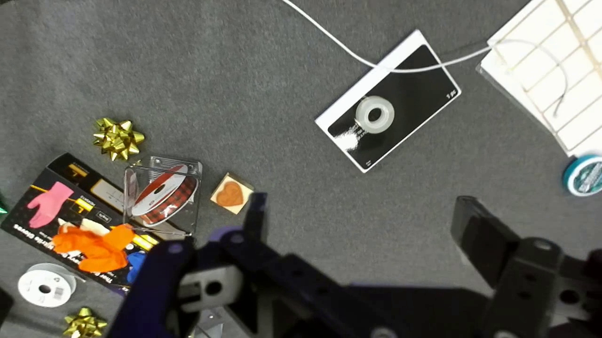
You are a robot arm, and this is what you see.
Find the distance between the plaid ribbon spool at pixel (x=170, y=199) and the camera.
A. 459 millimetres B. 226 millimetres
A. 459 millimetres

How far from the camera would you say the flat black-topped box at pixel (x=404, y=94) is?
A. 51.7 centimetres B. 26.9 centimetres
A. 51.7 centimetres

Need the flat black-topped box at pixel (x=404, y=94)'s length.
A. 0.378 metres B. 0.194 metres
B. 0.194 metres

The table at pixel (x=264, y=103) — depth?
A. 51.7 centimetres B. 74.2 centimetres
A. 51.7 centimetres

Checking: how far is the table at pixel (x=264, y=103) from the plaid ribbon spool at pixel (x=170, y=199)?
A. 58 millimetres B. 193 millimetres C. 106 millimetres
B. 193 millimetres

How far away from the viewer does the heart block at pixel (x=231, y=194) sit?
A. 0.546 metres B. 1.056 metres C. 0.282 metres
A. 0.546 metres

